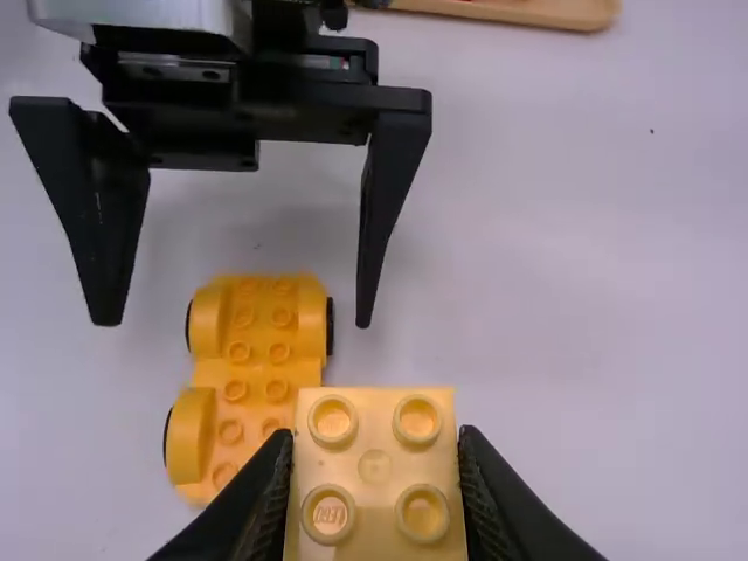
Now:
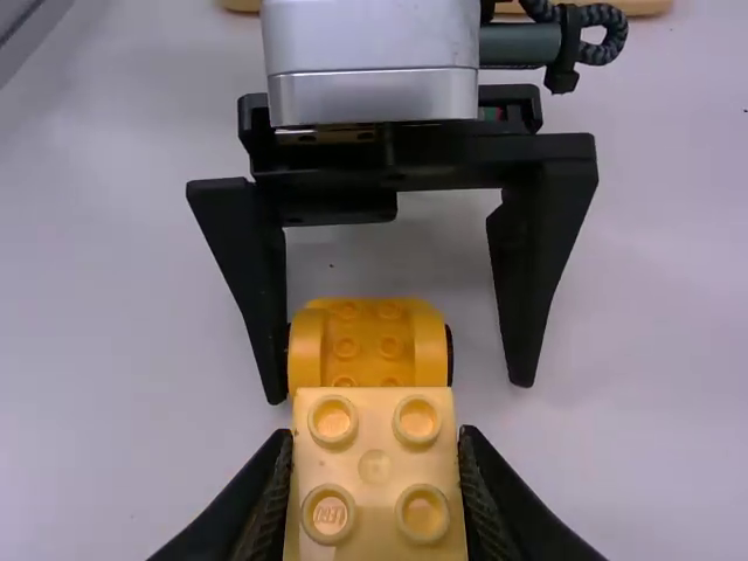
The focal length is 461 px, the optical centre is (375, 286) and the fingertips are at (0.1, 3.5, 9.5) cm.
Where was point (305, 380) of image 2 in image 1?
[205, 346]
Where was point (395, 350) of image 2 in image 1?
[283, 319]
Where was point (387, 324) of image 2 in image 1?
[278, 297]
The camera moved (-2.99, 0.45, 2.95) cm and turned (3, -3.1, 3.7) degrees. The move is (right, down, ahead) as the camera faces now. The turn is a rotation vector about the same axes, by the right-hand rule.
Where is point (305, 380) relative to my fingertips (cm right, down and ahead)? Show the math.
Match in image 1: (205, 346)
Lens distortion: small
Corrected for the turn = (205, 346) rotated by (-3, 3.1, -3.7) degrees = (236, 379)
Disparity in x = 236 - 305 = -69 px
Pixels from centre = 236 - 375 = -139 px
Depth = (focal length × move right - pixels from centre × move ahead) / disparity = (461 × (-2.99) - (-139) × 2.95) / (-69) = (-1378.39 - (-410.05)) / (-69) = -968.34 / (-69) = 14.0 cm
Right of the camera = (x - centre x) × depth / focal length = (305 - 375) × 14.0 / 461 = -2.1 cm
Down from the camera = (y - centre y) × depth / focal length = (380 - 286) × 14.0 / 461 = 2.9 cm
From the fingertips = (right, down, depth) - fingertips = (-2.1, 2.9, 14.0) - (0.1, 3.5, 9.5) = (-2.2, -0.6, 4.5) cm
Between the fingers? no
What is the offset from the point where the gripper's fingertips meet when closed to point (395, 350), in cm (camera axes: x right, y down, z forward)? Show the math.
Match in image 1: (283, 319)
Lens distortion: small
Corrected for the turn = (283, 319) rotated by (-3, 3.1, -3.7) degrees = (311, 348)
Disparity in x = 311 - 395 = -84 px
Pixels from centre = 311 - 375 = -64 px
Depth = (focal length × move right - pixels from centre × move ahead) / disparity = (461 × (-2.99) - (-64) × 2.95) / (-84) = (-1378.39 - (-188.8)) / (-84) = -1189.59 / (-84) = 14.2 cm
Right of the camera = (x - centre x) × depth / focal length = (395 - 375) × 14.2 / 461 = 0.6 cm
Down from the camera = (y - centre y) × depth / focal length = (350 - 286) × 14.2 / 461 = 2.0 cm
From the fingertips = (right, down, depth) - fingertips = (0.6, 2.0, 14.2) - (0.1, 3.5, 9.5) = (0.5, -1.5, 4.7) cm
Between the fingers? no
